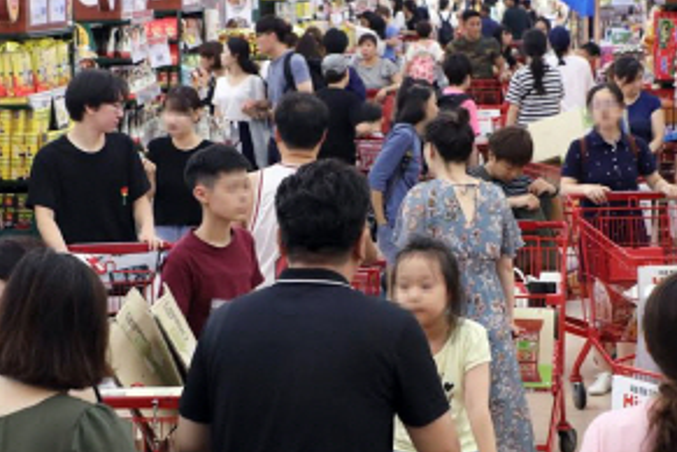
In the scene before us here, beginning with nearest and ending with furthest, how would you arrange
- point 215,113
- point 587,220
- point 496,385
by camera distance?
point 496,385, point 587,220, point 215,113

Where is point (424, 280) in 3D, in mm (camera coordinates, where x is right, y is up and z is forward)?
(217, -137, 4143)

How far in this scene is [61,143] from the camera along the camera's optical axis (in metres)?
6.64

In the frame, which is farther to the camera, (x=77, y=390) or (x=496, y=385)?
(x=496, y=385)

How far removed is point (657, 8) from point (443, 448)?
1225cm

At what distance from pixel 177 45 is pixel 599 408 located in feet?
21.1

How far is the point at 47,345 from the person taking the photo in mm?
2800

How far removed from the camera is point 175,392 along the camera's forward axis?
3678 mm

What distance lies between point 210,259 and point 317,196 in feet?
5.52

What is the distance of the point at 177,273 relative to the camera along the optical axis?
4688 mm

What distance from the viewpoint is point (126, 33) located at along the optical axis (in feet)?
38.3

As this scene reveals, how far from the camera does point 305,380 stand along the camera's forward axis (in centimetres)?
293

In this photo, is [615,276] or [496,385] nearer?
[496,385]

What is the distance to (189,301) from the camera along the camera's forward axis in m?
4.69

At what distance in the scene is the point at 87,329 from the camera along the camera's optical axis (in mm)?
2840

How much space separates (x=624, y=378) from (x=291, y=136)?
5.95ft

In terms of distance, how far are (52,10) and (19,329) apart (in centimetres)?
721

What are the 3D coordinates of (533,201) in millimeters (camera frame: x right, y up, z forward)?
(884, 111, 7422)

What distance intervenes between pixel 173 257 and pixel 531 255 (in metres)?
3.19

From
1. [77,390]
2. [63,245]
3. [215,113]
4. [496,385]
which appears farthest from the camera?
[215,113]

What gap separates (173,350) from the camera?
401cm

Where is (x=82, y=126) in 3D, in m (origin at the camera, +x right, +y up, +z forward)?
(-1.03, 0.40, 6.61)

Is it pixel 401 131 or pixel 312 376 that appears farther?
pixel 401 131
